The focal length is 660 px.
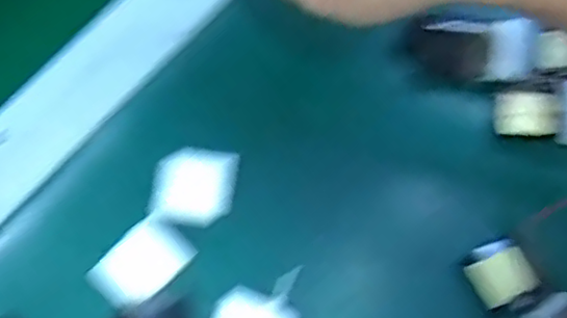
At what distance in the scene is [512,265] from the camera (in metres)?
0.352

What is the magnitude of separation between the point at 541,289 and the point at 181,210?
0.195 m

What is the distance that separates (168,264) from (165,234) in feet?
0.055

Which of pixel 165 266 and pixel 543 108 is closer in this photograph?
pixel 165 266

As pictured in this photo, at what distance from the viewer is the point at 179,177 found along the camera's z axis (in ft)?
1.195

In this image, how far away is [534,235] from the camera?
1.257 feet

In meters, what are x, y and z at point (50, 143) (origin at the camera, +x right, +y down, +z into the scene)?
(-0.133, -0.009, 0.379)

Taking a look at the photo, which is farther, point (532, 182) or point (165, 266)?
point (532, 182)

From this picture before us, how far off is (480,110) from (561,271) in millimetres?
103

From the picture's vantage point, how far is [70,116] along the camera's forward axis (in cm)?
38.1

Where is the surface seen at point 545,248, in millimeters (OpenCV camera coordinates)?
(150, 52, 381)

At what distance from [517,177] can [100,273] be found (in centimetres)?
24.0

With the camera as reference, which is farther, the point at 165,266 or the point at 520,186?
the point at 520,186

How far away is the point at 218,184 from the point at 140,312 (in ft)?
0.258

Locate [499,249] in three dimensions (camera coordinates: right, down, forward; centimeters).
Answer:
(11.6, 4.9, 35.5)

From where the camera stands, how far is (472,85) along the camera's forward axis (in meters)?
0.386

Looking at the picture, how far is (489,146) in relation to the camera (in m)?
0.388

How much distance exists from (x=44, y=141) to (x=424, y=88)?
0.222m

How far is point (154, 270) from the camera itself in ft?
1.134

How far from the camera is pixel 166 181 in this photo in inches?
14.34

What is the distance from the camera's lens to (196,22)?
0.380m
